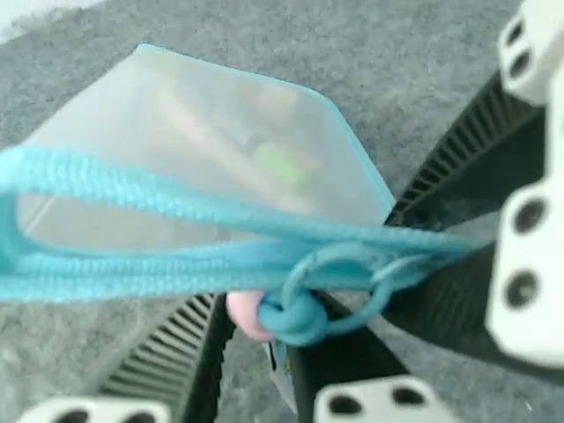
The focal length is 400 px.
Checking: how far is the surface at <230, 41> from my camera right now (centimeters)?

Maybe 29.5cm.

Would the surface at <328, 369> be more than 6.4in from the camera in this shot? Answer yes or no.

No.

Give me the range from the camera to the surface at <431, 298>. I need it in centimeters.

The camera is 9.7cm from the surface at <431, 298>.

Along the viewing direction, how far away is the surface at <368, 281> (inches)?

Looks like 4.0in.

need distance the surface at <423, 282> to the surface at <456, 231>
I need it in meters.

Roughly 0.110m.

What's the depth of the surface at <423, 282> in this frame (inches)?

I'd say 3.9in.

